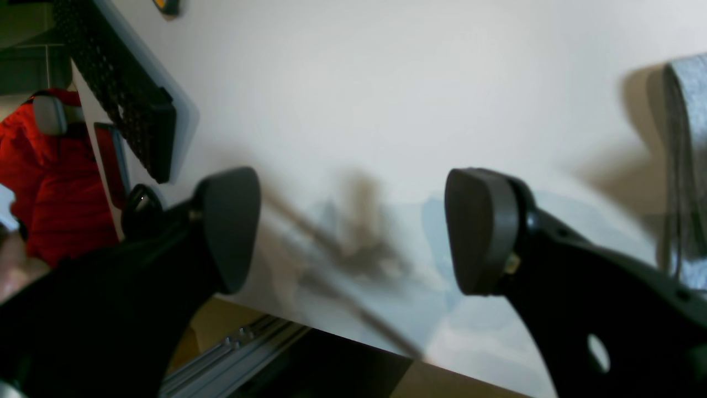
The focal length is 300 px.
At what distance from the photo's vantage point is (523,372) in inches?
7.98

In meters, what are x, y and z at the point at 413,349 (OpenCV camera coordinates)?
(0.046, 0.125, 0.254)

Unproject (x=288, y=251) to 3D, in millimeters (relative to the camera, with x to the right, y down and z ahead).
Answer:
(-77, 52, 321)

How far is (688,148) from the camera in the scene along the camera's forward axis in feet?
0.43

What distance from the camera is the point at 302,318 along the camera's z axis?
13.25 inches

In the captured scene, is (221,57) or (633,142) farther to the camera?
(221,57)

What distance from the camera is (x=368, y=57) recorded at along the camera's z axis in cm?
21.1

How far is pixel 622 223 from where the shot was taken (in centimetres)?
15.3

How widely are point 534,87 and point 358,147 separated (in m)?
0.12

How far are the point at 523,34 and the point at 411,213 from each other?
0.415 feet

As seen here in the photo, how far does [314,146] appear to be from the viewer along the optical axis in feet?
0.86

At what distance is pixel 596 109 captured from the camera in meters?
0.15

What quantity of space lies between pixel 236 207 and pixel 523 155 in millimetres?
156

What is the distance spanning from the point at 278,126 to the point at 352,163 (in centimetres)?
9.0

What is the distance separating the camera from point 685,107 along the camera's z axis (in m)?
0.13

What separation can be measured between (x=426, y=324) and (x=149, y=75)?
426 mm

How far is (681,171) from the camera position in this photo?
134mm

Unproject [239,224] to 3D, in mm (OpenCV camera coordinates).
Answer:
(-37, 7, 92)

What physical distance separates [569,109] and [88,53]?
22.56 inches

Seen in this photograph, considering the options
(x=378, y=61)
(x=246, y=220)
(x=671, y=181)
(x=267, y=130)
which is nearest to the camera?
(x=246, y=220)

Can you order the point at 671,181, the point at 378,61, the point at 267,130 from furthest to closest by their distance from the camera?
the point at 267,130, the point at 378,61, the point at 671,181

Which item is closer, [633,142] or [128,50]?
[633,142]
